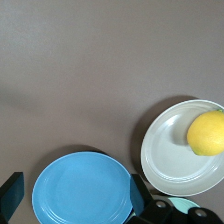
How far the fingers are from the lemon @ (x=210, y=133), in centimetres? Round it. I estimate 26 centimetres.
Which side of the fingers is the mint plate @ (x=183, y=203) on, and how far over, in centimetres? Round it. It comes to 21 centimetres to the right.
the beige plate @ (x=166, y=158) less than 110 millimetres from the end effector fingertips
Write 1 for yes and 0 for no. 0
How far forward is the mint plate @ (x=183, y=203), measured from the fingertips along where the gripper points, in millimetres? Something like 201 millimetres.
